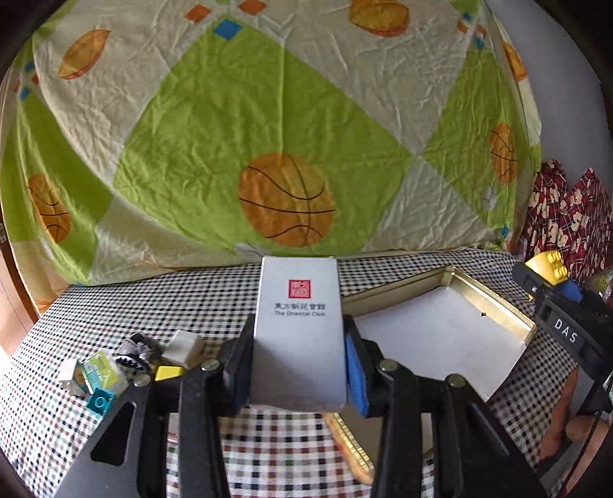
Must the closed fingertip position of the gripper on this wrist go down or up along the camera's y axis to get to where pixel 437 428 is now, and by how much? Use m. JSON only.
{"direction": "down", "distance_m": 0.020}

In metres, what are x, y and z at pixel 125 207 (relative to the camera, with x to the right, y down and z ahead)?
(-0.320, -0.102, 0.338)

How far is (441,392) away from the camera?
6.3 centimetres

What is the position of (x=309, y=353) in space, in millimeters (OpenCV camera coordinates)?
(4, 39, 95)

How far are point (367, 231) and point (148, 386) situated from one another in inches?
16.12

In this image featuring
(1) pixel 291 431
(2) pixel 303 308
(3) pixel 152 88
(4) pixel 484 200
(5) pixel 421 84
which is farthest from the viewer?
(4) pixel 484 200

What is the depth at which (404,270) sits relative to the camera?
0.423 meters

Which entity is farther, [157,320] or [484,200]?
[484,200]

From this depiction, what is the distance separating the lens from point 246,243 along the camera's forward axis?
0.396 meters

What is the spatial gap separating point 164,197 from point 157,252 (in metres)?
0.117

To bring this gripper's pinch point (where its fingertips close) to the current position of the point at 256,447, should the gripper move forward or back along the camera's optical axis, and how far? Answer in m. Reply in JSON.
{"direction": "forward", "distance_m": 0.028}

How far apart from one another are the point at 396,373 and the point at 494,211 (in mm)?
619

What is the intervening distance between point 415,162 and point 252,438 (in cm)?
47.3

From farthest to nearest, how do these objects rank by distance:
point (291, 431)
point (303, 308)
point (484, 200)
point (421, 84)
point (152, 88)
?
point (484, 200), point (421, 84), point (152, 88), point (291, 431), point (303, 308)

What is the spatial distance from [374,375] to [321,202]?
0.333 m

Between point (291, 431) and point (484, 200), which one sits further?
point (484, 200)

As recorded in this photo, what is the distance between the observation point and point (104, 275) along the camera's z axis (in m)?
0.364

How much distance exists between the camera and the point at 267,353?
0.095 metres

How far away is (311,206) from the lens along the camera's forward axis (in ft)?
1.236

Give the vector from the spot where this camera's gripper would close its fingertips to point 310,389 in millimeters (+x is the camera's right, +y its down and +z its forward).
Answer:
(5, 18, -44)

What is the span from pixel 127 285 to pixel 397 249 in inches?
22.59

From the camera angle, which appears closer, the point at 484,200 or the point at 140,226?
the point at 140,226

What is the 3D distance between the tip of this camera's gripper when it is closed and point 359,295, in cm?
17.6

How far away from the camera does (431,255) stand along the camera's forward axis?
45.7 centimetres

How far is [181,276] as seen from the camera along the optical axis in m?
0.417

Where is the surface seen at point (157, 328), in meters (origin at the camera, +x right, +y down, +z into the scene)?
(-0.212, 0.099, 0.294)

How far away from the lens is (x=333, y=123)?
320 mm
